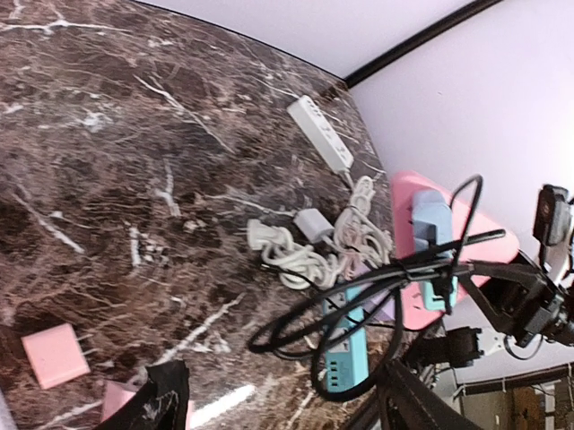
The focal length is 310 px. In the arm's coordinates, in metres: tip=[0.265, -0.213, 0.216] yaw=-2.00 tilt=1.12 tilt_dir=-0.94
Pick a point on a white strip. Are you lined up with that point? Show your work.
White strip: pixel (230, 400)
Where the gripper would land if lowered straight down: (117, 359)
Offset right in the image ≈ 0.122 m
Offset up in the image ≈ -0.036 m
Image right, in the arm's axes = (cos(yaw), sin(yaw)) = (cos(-2.00), sin(-2.00)) = (-0.416, -0.909)
Image up, in the arm's axes = (-sin(yaw), cos(yaw)) = (0.909, -0.416)
Move = offset right × image right + offset up × image up = 0.122 × (-0.416, -0.909) + (-0.036) × (0.909, -0.416) = (-0.083, -0.096) m
Goal = tip + move = (0.265, -0.213) + (-0.083, -0.096) = (0.182, -0.309) m
Length of the move = √((-0.083)² + (-0.096)²) = 0.127 m
Lined up (within 0.02 m)? 0.127 ≥ 0.02, so no
